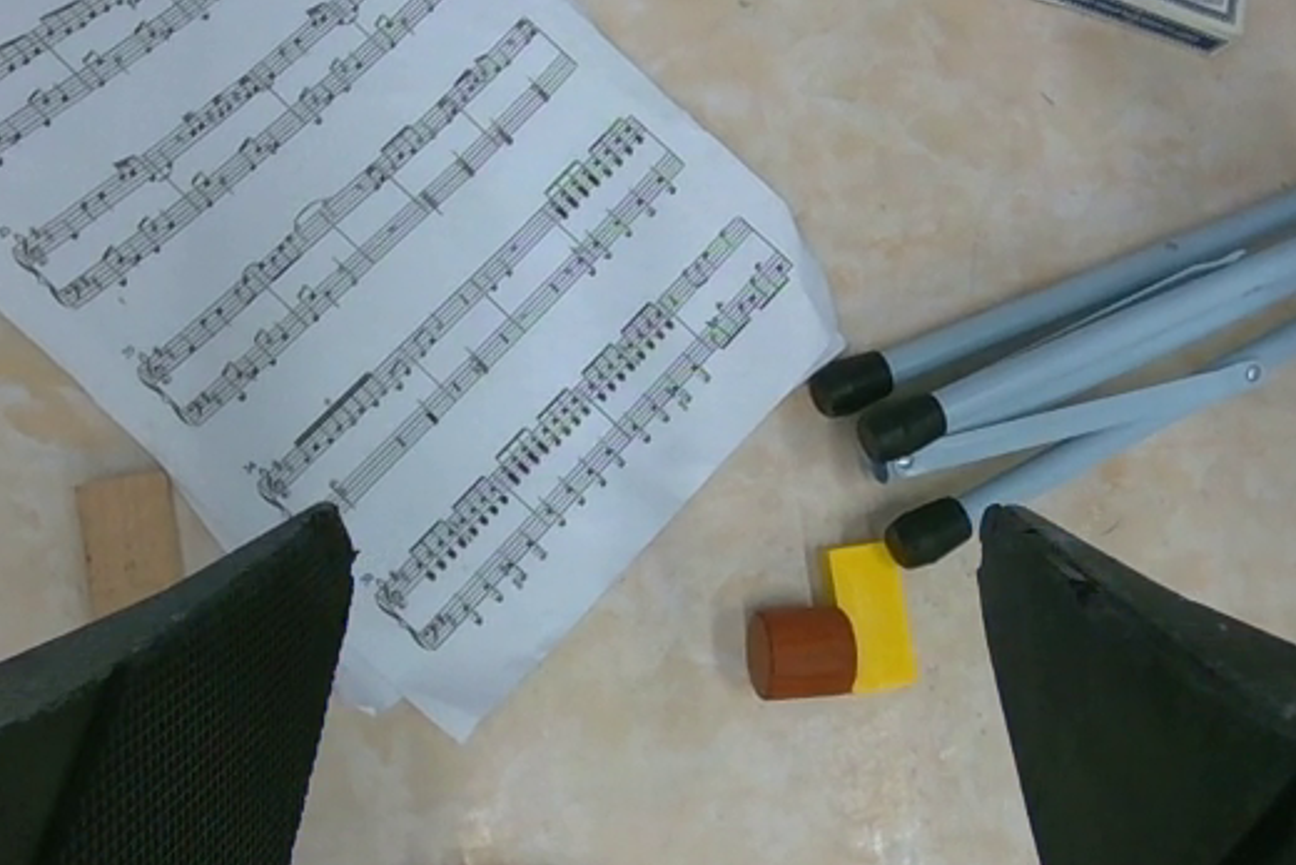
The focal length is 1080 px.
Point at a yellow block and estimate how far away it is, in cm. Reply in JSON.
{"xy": [863, 574], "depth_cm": 37.2}
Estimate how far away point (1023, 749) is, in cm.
13.2
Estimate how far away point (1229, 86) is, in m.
0.454
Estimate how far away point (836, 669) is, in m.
0.350
